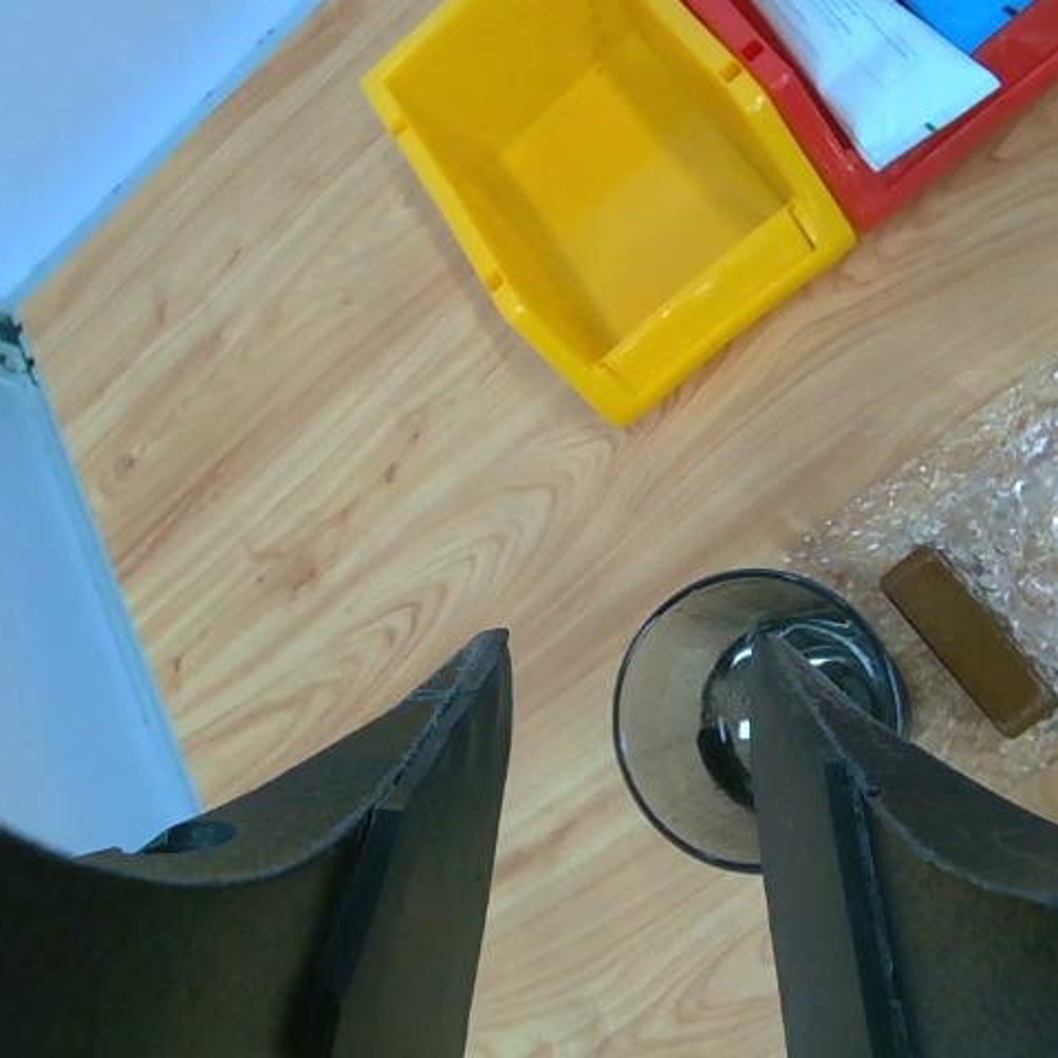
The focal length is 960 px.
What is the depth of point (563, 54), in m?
0.432
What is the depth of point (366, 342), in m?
0.479
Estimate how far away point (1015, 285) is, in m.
0.362
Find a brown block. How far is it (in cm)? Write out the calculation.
Position in the image: (959, 629)
Edges: (903, 560), (1037, 722)
Size in the image = sqrt((1037 - 903)**2 + (722 - 560)**2) = 210 px
Actual size ~ 5.8 cm
Depth = focal length * actual size / size in the image = 960 * 5.8 / 210 = 26.5 cm
